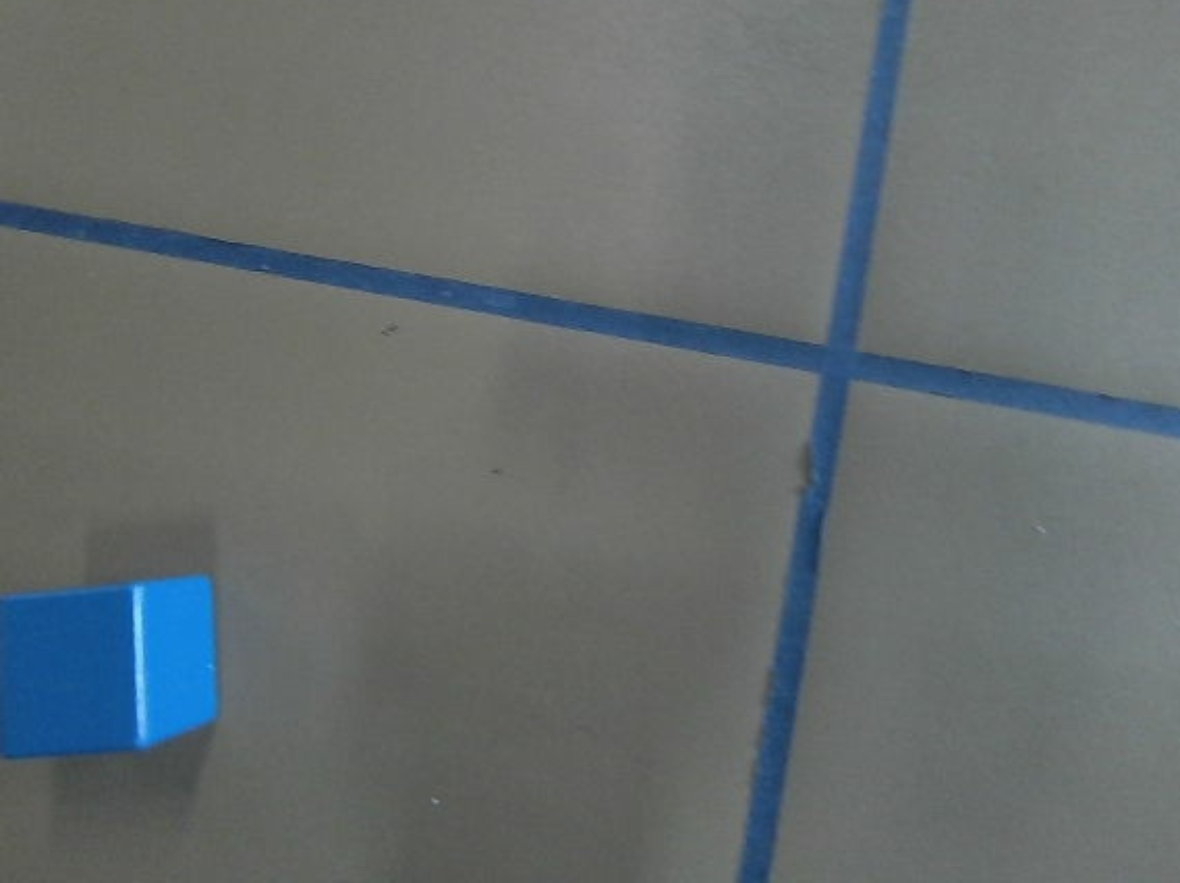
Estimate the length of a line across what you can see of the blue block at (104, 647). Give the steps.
Actual size ≈ 4.9 cm
Edges: (100, 587), (111, 750)
Size in pixels = √((111 - 100)² + (750 - 587)²) = 163 px
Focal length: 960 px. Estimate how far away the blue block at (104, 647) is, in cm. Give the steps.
Depth = focal length × actual size / size in pixels = 960 × 4.9 / 163 = 28.9 cm
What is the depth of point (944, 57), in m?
0.344
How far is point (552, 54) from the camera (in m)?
0.359
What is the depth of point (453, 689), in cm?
33.2
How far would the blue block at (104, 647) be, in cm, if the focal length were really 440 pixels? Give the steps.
Depth = focal length × actual size / size in pixels = 440 × 4.9 / 163 = 13.2 cm
